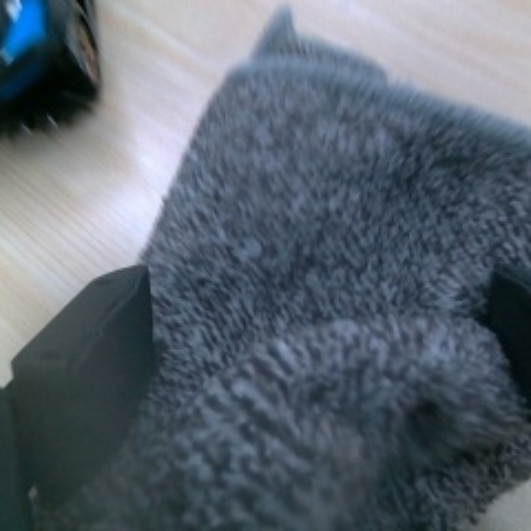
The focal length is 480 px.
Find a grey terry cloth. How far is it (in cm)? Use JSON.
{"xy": [394, 171], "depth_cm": 11.2}
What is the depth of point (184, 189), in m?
0.117
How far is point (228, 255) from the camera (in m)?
0.108
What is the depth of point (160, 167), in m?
0.146
